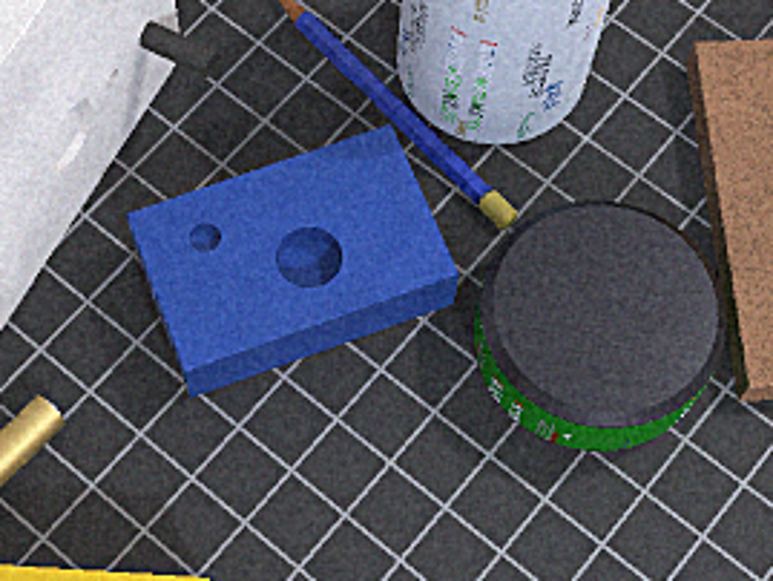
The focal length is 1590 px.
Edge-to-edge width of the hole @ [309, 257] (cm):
2.4
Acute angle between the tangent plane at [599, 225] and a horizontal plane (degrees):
0
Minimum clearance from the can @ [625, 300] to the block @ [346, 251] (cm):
0.9
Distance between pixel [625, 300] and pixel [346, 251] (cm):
9.8
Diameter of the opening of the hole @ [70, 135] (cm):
2.8
